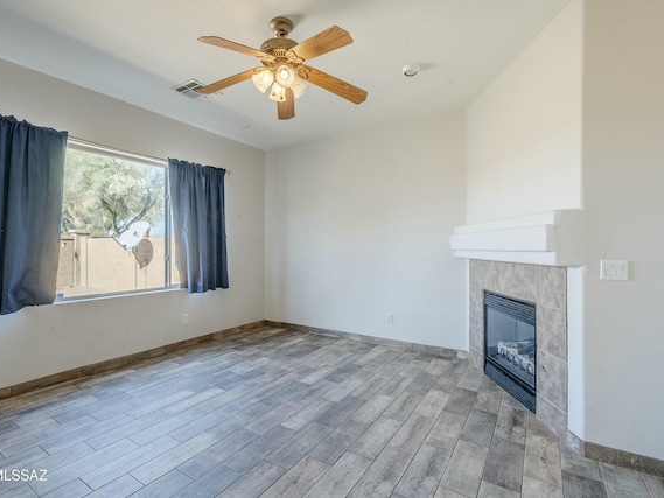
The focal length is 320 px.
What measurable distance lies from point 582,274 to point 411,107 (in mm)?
2560

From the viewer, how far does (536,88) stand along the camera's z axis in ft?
8.44

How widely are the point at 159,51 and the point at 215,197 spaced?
2035mm

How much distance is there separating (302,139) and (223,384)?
350cm

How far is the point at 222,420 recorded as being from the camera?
7.94 feet

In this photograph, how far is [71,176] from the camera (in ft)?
10.1

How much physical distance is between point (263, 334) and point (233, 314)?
1.76 feet

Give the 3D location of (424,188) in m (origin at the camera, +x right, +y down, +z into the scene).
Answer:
(1.15, -0.76, 4.08)

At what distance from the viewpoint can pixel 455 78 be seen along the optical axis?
3113 mm

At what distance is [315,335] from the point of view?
4.81 meters

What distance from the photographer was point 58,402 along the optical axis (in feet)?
8.53

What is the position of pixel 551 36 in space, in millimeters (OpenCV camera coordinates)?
(1570, -1527, 2372)

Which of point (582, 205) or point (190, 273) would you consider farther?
point (190, 273)

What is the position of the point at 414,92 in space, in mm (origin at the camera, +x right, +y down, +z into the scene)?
(856, -1632, 3380)

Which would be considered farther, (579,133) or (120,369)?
(120,369)

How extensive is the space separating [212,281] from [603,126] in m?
4.18

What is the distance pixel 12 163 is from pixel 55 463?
2.37 meters

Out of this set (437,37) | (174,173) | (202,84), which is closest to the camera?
(437,37)

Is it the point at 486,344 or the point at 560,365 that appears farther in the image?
the point at 486,344

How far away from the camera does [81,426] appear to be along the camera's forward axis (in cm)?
229

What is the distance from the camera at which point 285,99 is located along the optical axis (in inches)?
93.7

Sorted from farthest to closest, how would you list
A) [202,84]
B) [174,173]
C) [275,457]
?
[174,173]
[202,84]
[275,457]

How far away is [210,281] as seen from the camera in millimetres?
4283
